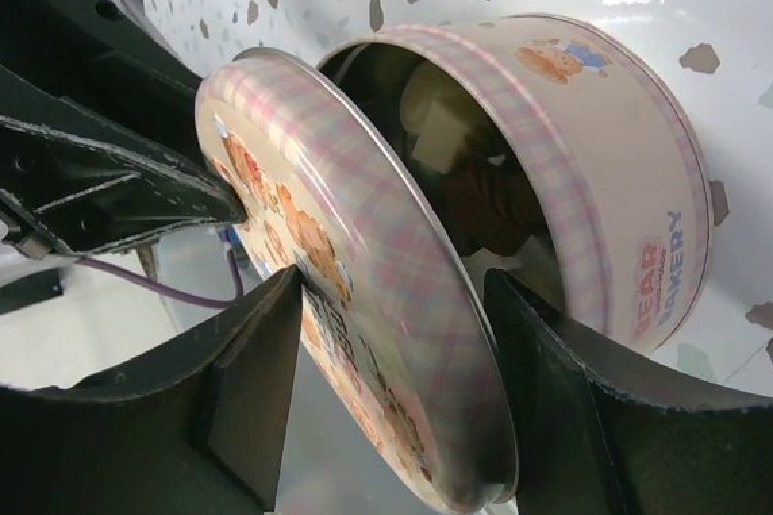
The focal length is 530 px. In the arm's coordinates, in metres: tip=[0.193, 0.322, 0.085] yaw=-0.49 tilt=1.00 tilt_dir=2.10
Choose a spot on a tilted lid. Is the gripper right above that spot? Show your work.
Tilted lid: at (311, 210)
Going straight down, the gripper lands at: (395, 281)
Offset right in the picture ≈ 0.013 m (as if seen from straight overhead; perspective puts the point's pixel left of the landing spot)
Offset up in the picture ≈ 0.034 m
Picture right, in the arm's axes = (cos(yaw), sin(yaw)) = (cos(-0.49), sin(-0.49)) = (0.882, -0.471)
Picture up, in the arm's axes = (-sin(yaw), cos(yaw)) = (0.471, 0.882)
Move = offset right * picture right + offset up * picture up = 0.013 * (0.882, -0.471) + 0.034 * (0.471, 0.882) = (0.027, 0.024) m
New position = tip + move = (0.193, 0.322) + (0.027, 0.024) = (0.220, 0.346) m
Distance to move = sqrt(0.027^2 + 0.024^2) = 0.036 m
Lined up (within 0.02 m)? 0.036 >= 0.02, so no
